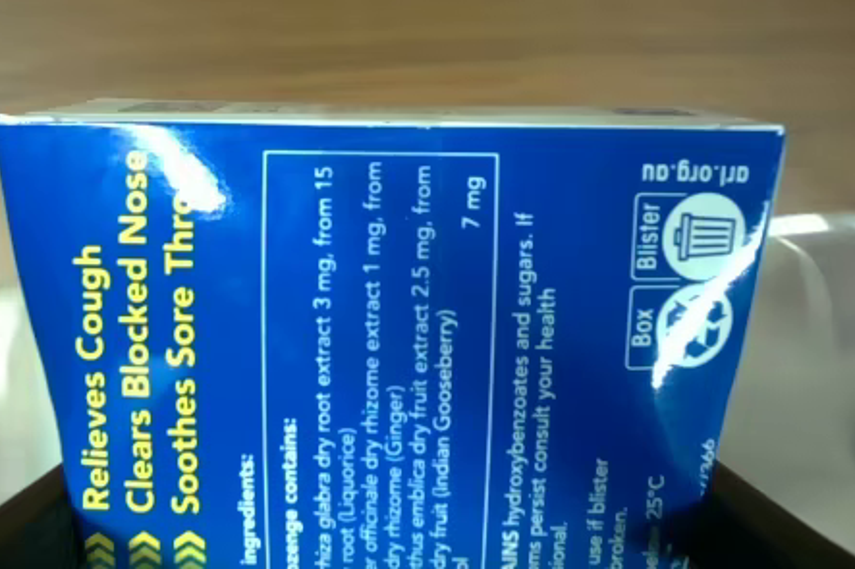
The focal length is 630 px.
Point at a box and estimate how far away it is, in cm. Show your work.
Location: (388, 315)
Edge pixels: (36, 331), (740, 343)
Apparent size = sqrt((740 - 36)^2 + (343 - 331)^2) = 704 px
True size ≈ 7.6 cm
Depth = focal length * true size / apparent size = 630 * 7.6 / 704 = 6.8 cm
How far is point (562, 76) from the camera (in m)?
0.333
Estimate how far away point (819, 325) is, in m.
0.334
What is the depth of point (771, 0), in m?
0.362
